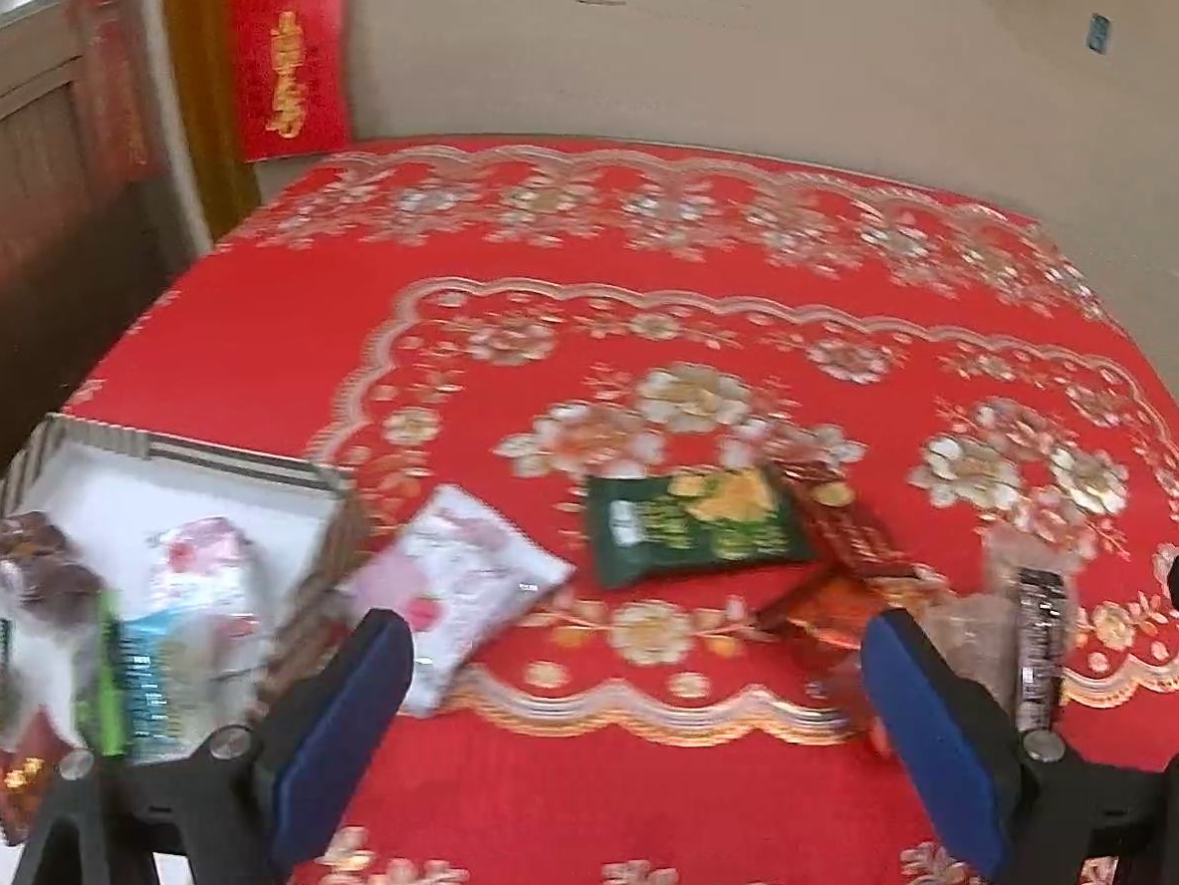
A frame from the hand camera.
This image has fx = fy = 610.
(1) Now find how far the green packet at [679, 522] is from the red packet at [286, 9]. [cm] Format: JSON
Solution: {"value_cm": 71.6}
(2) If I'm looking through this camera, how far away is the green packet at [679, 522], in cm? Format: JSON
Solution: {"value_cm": 25.0}
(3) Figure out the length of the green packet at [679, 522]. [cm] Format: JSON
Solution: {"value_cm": 9.1}
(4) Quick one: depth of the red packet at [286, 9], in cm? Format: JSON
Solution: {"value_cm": 48.2}
